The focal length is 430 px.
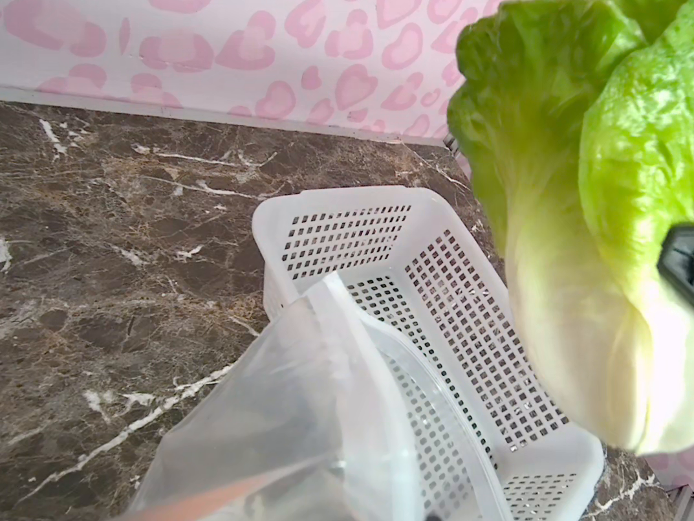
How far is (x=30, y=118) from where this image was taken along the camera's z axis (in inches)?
18.14

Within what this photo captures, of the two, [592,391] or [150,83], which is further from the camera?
[150,83]

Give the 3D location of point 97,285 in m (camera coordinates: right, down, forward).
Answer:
(-0.201, 0.021, 0.397)

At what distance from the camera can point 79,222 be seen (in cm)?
42.1

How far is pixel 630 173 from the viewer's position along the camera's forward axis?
13.6 cm

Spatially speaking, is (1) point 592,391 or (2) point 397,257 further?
(2) point 397,257

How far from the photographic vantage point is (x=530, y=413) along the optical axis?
1.498 feet

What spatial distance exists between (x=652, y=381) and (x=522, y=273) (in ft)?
0.209

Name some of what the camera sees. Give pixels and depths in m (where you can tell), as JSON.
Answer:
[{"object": "green-and-white cabbage", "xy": [650, 173], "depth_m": 0.136}, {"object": "zip-top bag", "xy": [281, 442]}, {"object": "white perforated basket", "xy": [416, 280], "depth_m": 0.564}]

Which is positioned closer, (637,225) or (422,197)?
(637,225)

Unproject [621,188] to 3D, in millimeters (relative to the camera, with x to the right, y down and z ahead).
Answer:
(94, -23, 138)

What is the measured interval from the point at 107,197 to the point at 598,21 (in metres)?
0.431

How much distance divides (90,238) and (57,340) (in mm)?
94

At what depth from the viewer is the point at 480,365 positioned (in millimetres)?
504

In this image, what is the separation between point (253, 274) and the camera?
47.1 cm

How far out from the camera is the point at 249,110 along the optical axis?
635 mm

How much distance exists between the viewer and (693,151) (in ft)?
0.446

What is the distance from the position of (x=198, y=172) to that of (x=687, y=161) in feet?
1.549
